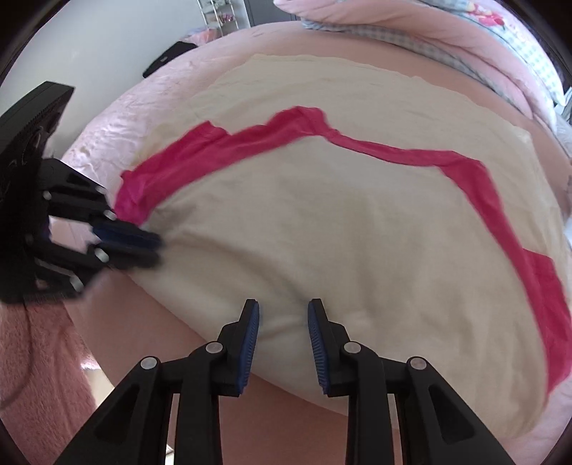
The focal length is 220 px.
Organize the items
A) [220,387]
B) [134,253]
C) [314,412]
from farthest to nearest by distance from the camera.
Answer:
[134,253], [314,412], [220,387]

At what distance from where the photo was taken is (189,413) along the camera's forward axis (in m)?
0.044

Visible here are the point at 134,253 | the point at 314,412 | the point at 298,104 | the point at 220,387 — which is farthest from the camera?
the point at 298,104

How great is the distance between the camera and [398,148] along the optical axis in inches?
6.41

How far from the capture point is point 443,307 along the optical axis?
0.104 m

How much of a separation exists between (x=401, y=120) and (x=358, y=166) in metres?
0.102

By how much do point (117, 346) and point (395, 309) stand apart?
19.9 centimetres

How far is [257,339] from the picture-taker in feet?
0.374

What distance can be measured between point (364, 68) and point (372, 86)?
91 mm

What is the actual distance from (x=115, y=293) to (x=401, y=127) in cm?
30.7

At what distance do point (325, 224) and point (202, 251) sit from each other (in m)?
0.081

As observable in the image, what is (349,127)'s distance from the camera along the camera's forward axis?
181mm

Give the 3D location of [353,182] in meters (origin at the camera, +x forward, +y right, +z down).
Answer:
(0.148, 0.047, -0.047)

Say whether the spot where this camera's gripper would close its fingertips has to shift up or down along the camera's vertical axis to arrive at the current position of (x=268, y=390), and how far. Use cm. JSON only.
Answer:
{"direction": "down", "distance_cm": 4.2}

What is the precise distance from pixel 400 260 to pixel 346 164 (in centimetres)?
8.4

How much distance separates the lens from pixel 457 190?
0.137m

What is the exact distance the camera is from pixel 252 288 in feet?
0.416

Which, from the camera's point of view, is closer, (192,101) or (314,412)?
(314,412)

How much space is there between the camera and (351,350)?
73 millimetres

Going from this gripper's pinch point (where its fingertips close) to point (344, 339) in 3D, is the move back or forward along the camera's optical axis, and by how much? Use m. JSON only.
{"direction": "back", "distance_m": 0.047}

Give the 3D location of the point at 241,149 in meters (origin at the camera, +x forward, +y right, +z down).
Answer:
(0.169, -0.037, -0.082)

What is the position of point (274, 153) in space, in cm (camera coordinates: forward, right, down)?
(16.8, -1.0, -7.7)

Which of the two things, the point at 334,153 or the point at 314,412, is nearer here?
the point at 314,412

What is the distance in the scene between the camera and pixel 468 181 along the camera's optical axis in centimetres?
13.9

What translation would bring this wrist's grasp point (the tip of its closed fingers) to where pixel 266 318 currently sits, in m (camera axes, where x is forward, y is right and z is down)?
(-0.010, -0.013, 0.002)

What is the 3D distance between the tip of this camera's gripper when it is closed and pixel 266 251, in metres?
0.037

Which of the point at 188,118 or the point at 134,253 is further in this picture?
the point at 188,118
